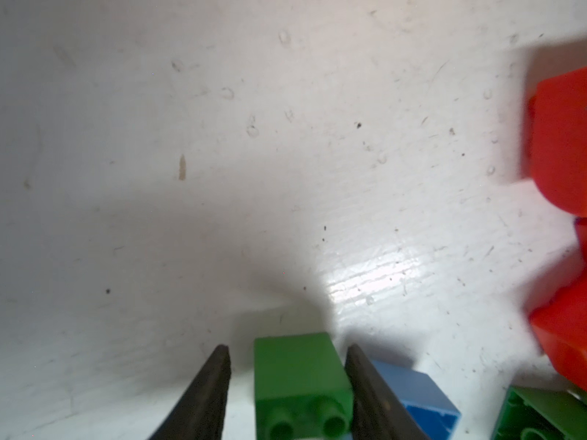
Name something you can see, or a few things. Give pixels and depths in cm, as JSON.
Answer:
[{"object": "side-lying green brick", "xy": [301, 373], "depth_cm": 8.5}]

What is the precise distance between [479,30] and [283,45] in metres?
0.074

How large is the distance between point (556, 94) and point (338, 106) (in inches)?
3.04

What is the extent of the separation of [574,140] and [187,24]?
13.6 centimetres

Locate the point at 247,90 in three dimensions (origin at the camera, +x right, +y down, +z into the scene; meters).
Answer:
(-0.016, -0.043, 0.086)

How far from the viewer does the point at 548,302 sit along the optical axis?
121 millimetres

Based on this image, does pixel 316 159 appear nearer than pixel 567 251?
Yes

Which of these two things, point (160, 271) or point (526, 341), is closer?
point (160, 271)

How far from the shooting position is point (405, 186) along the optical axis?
10.0 cm

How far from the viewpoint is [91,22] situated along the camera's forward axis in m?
0.077

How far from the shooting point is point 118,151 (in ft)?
0.277

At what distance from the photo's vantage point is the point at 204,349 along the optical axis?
0.102 m

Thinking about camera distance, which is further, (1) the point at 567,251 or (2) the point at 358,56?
(1) the point at 567,251

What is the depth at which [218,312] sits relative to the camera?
0.328 ft

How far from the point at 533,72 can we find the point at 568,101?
0.069ft

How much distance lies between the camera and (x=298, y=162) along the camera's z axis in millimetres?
93

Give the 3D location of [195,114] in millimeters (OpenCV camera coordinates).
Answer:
(-35, -35, 86)

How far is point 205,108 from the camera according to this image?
0.086 m
